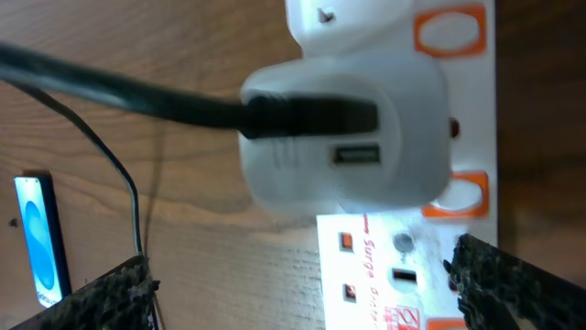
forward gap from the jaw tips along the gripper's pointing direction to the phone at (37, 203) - 8 inches.
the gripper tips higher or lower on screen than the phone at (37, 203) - Lower.
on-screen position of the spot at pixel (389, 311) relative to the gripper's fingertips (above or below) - Below.
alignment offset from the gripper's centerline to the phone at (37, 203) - 11 inches to the left, 4 inches down.
